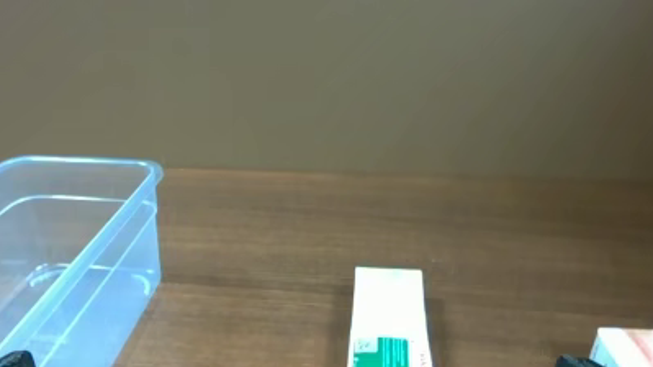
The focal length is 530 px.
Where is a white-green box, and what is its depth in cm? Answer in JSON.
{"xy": [388, 349], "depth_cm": 33.2}
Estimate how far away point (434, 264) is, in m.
0.458
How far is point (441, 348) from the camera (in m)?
0.365
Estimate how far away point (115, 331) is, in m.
0.351
